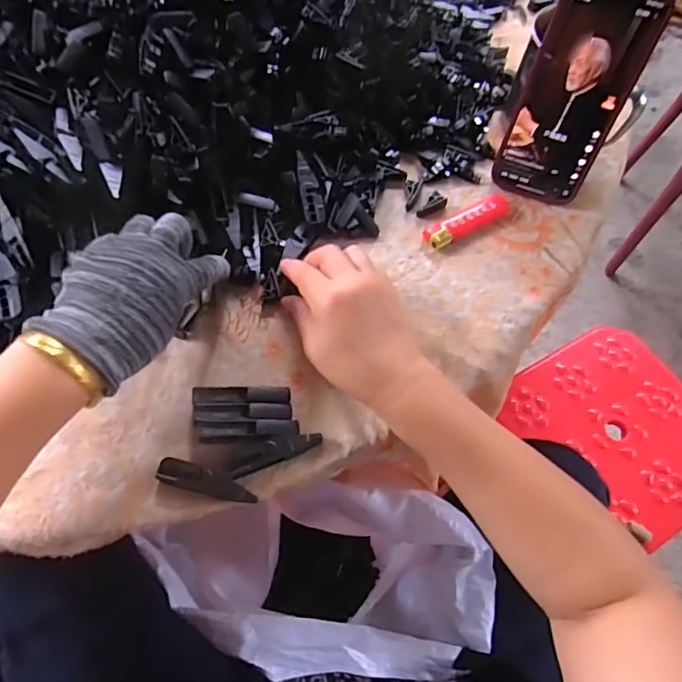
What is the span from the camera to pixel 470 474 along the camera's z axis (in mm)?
330

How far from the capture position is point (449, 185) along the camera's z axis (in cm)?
44.3

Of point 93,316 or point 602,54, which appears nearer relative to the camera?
point 93,316

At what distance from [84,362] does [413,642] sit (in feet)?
1.263

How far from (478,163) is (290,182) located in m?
0.176

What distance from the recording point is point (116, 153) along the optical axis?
368mm

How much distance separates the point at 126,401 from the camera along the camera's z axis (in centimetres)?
34.8

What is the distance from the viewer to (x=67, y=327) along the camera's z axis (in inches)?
10.96

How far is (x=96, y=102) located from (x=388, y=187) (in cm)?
23.8

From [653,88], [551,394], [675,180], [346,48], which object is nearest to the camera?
[346,48]

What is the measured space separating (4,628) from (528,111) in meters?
0.572

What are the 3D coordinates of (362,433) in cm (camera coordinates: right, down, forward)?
(1.5, 6.5, 34.7)

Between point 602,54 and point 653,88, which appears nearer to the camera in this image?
point 602,54

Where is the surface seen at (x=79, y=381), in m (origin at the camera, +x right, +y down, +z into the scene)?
(-0.146, 0.022, 0.276)

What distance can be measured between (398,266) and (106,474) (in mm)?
266

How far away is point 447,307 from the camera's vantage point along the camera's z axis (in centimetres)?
39.4

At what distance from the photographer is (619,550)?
0.313m

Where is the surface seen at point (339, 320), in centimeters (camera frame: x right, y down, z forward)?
(-0.1, -1.3, 32.6)

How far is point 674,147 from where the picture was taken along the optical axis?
1256 millimetres

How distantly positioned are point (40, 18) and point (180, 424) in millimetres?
323

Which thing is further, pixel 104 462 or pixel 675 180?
pixel 675 180

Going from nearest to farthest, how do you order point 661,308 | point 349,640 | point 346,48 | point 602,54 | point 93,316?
point 93,316
point 602,54
point 346,48
point 349,640
point 661,308

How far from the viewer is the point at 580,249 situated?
0.417m
